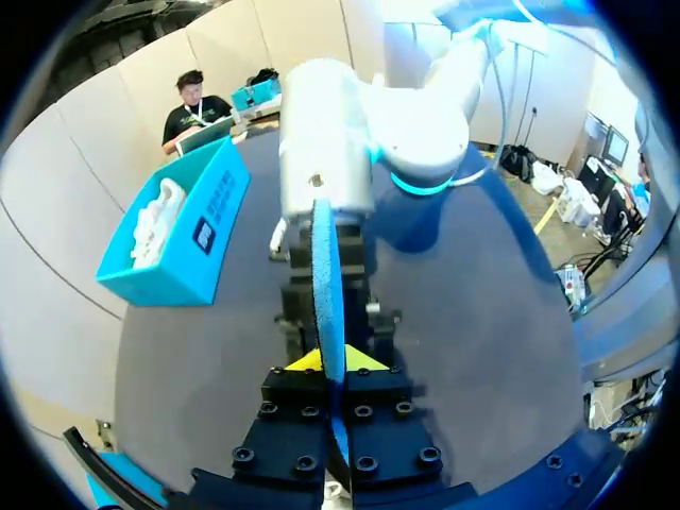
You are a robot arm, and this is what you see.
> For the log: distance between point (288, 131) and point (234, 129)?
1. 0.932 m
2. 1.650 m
2
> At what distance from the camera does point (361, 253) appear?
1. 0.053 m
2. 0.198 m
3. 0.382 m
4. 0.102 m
2
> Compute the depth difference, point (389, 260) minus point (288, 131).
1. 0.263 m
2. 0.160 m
2
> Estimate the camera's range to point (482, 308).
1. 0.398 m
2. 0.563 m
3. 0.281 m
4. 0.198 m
3
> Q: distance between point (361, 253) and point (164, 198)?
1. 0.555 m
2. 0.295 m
1
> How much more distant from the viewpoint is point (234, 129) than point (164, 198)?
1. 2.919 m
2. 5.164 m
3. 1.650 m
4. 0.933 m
4
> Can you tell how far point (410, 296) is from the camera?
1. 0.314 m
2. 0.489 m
1
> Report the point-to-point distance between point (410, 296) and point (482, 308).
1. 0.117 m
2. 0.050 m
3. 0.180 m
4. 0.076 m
1
